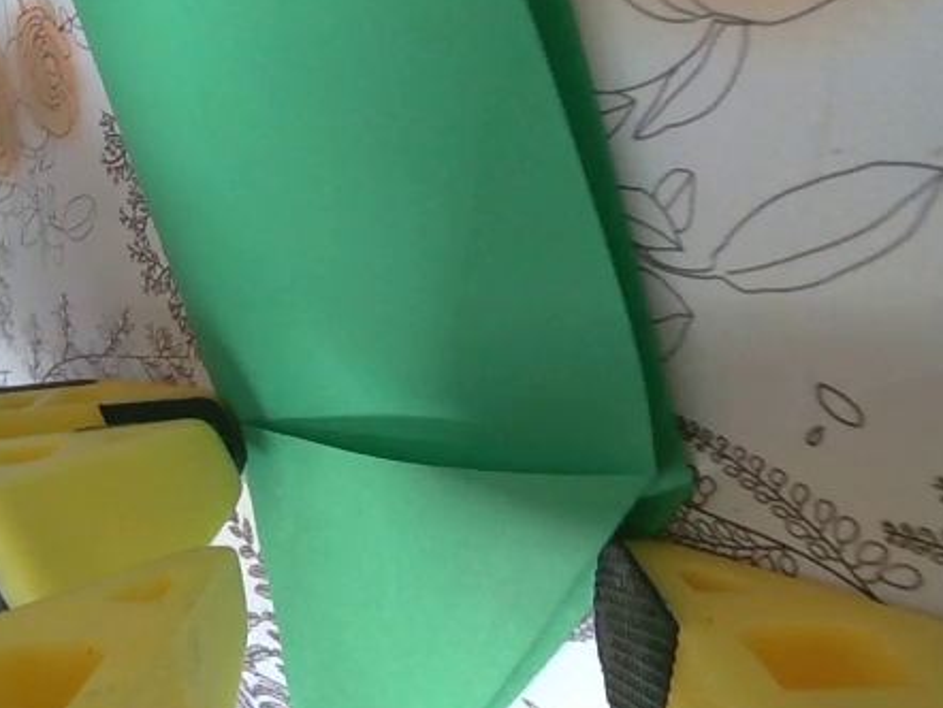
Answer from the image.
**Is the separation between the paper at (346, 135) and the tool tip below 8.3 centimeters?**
Yes.

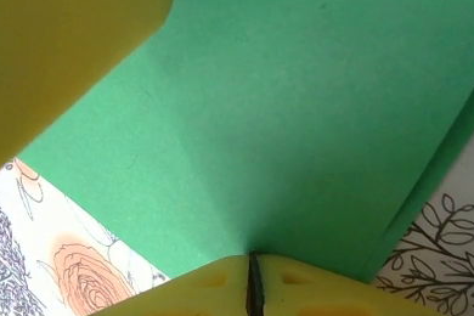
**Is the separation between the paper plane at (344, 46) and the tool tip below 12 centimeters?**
Yes.

